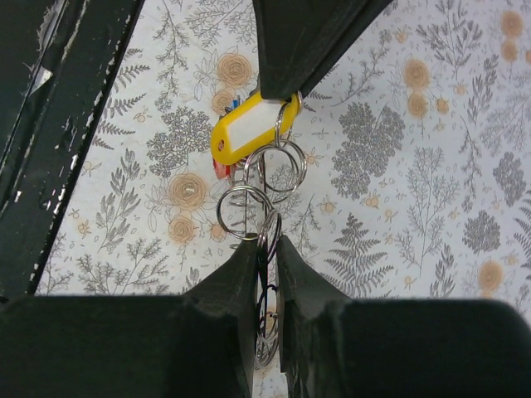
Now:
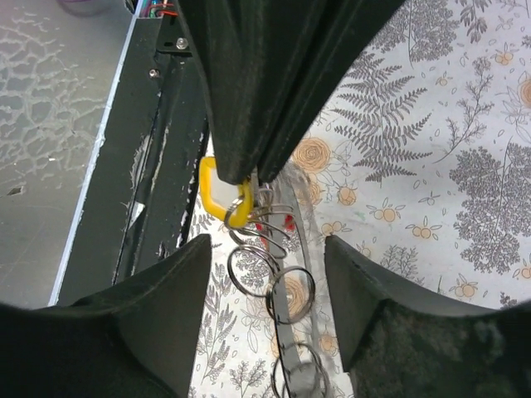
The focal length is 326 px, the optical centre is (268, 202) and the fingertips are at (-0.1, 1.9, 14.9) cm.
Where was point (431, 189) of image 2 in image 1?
[323, 126]
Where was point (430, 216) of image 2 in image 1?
[317, 148]
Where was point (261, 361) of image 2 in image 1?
[158, 239]
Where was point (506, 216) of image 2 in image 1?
[368, 160]
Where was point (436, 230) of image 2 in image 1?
[318, 159]
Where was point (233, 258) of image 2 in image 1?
[145, 147]
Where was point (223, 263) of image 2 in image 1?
[134, 150]
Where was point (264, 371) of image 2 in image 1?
[159, 247]
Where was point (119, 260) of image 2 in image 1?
[16, 125]
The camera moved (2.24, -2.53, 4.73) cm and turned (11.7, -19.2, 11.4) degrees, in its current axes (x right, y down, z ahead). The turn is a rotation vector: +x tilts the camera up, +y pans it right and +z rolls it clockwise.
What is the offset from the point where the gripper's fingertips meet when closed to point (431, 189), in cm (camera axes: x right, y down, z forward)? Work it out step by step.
Match in image 1: (323, 126)
Lens distortion: small
Corrected for the turn = (323, 126) rotated by (-11.7, 19.2, -11.4) degrees = (431, 168)
Parallax in y = 168 - 189 = -21 px
Pixels from centre = 168 - 202 = -34 px
Depth = (focal length * move down - pixels from centre * move ahead) / parallax = (326 * (-2.53) - (-34) * 4.73) / (-21) = (-824.78 - (-160.82)) / (-21) = -663.96 / (-21) = 31.6 cm
Right of the camera: about 16.0 cm
Down from the camera: about -1.3 cm
From the fingertips = (right, down, depth) - fingertips = (16.0, -1.3, 31.6) - (-0.1, 1.9, 14.9) = (16.1, -3.2, 16.7) cm
Would closing now pinch that exact spot? no
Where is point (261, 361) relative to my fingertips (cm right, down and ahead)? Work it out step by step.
Match in image 1: (158, 239)
Lens distortion: small
Corrected for the turn = (158, 239) rotated by (-11.7, 19.2, -11.4) degrees = (284, 316)
Parallax in y = 316 - 361 = -45 px
Pixels from centre = 316 - 202 = 114 px
Depth = (focal length * move down - pixels from centre * move ahead) / parallax = (326 * (-2.53) - 114 * 4.73) / (-45) = (-824.78 - 539.22) / (-45) = -1364 / (-45) = 30.3 cm
Right of the camera = (x - centre x) * depth / focal length = (261 - 268) * 30.3 / 326 = -0.7 cm
Down from the camera = (y - centre y) * depth / focal length = (361 - 202) * 30.3 / 326 = 14.8 cm
From the fingertips = (right, down, depth) - fingertips = (-0.7, 14.8, 30.3) - (-0.1, 1.9, 14.9) = (-0.6, 12.9, 15.4) cm
Would closing now pinch that exact spot? no
